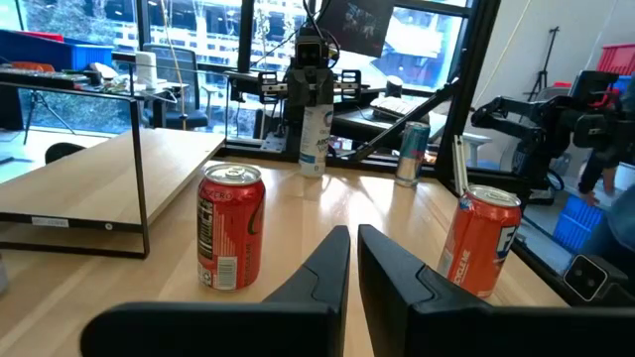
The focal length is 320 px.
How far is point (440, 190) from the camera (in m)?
0.715
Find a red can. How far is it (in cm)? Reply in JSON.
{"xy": [230, 206], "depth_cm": 28.6}
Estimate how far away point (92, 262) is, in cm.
34.5
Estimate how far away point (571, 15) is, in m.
3.088
